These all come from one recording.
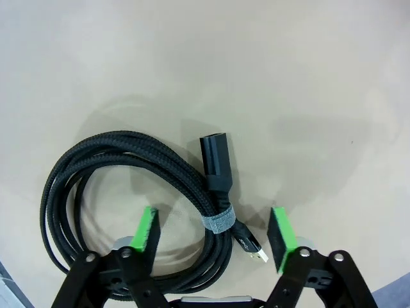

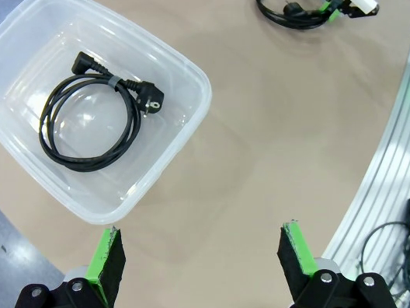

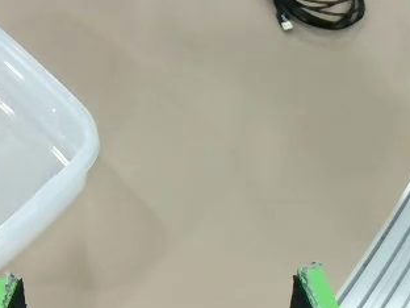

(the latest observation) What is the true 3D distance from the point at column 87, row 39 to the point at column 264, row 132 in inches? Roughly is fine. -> My estimate is 10 inches.
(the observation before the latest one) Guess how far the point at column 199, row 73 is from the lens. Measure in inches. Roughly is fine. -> Roughly 12 inches from the viewpoint.
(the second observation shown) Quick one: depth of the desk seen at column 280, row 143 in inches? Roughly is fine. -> I'd estimate 17 inches.
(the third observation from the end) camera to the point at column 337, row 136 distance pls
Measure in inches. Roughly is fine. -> Looks like 5 inches.
